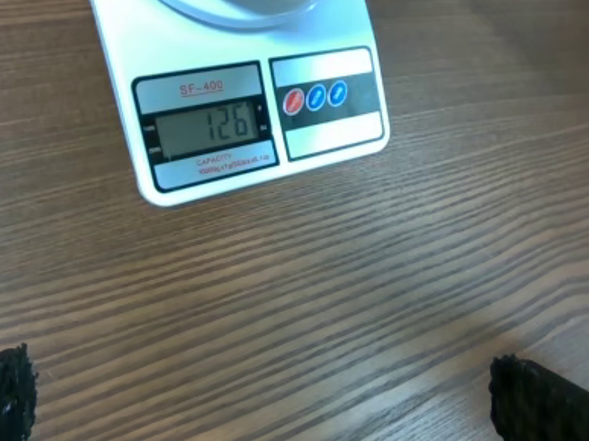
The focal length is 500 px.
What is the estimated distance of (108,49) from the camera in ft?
0.720

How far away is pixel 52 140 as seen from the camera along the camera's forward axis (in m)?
0.226

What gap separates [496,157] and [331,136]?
14.8 cm

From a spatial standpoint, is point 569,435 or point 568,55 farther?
point 568,55

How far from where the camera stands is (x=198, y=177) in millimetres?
242

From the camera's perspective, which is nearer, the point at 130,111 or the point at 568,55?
the point at 130,111

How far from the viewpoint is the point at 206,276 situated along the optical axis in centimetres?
25.7

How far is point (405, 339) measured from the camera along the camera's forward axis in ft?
1.028

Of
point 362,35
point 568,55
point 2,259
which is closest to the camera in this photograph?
point 2,259

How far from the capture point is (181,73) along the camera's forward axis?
9.20 inches

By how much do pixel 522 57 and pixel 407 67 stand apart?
0.114 meters

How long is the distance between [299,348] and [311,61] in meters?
0.159

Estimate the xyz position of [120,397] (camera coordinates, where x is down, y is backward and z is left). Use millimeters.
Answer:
(85, -236, 83)

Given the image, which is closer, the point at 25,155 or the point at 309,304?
the point at 25,155

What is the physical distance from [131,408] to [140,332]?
0.036 meters

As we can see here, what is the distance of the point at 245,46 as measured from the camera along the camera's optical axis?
24.8 centimetres

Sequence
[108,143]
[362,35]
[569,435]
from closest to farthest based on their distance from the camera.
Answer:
[569,435], [108,143], [362,35]

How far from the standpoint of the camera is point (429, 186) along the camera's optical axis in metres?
0.328

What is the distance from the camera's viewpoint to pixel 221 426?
258 mm

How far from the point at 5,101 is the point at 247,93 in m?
0.113

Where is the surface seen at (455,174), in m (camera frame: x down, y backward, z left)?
(-0.032, -0.339, -0.109)

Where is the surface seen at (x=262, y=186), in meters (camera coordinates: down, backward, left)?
(-0.019, -0.274, 0.018)

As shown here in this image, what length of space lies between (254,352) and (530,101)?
0.279 m
